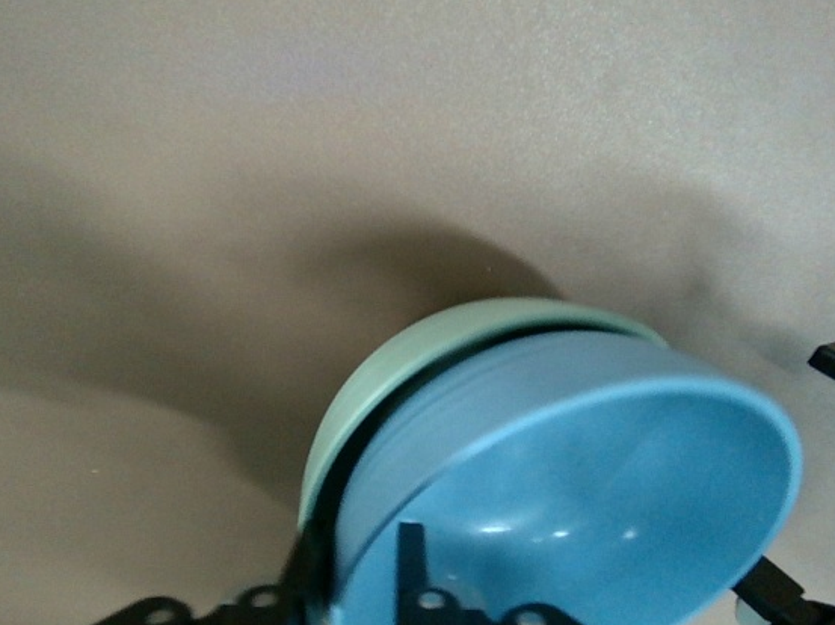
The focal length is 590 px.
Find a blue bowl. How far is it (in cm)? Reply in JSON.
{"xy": [592, 474], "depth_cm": 20.7}
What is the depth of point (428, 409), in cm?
13.7
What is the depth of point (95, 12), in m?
0.146
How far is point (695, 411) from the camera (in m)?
0.173
